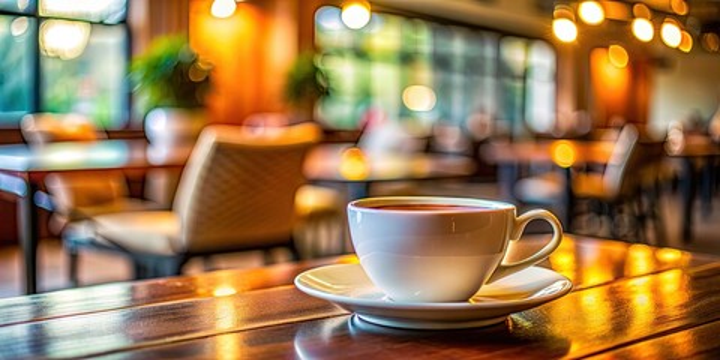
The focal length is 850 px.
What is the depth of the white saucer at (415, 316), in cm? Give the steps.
Opposite edges: (296, 287), (570, 290)
Real span ≈ 26.6 cm
Span in pixels = √((570 − 296)² + (290 − 287)²) = 274 px
Distance = focal length × real span / span in pixels = 850 × 26.6 / 274 = 82.5 cm
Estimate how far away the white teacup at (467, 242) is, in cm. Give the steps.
Opposite edges: (350, 238), (562, 238)
Real span ≈ 19.8 cm
Span in pixels = 562 − 350 = 212 px
Distance = focal length × real span / span in pixels = 850 × 19.8 / 212 = 79.4 cm
